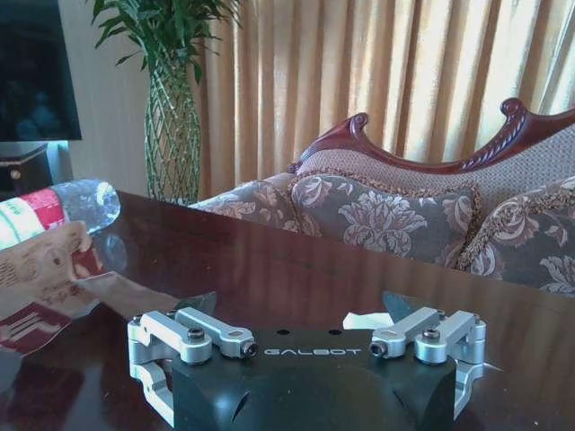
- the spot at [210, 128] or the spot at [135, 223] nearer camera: the spot at [135, 223]
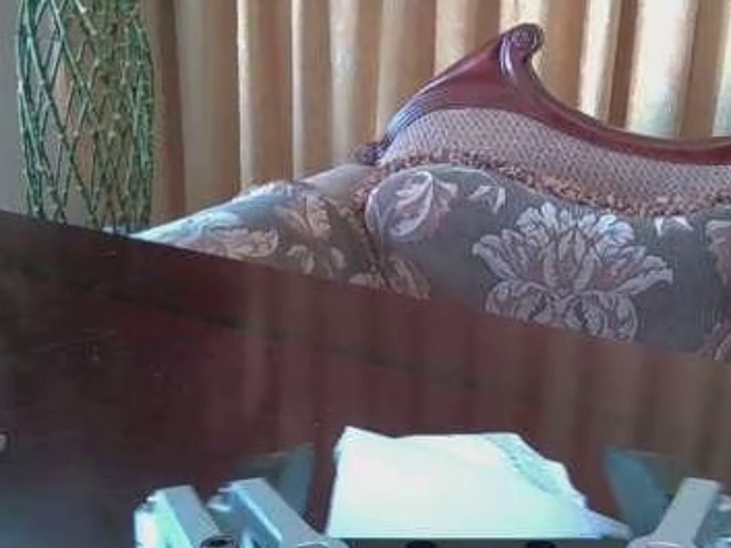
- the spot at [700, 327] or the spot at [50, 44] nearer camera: the spot at [700, 327]
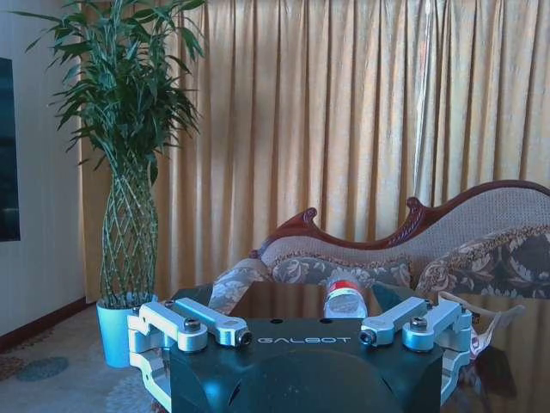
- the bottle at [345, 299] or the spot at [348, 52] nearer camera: the bottle at [345, 299]
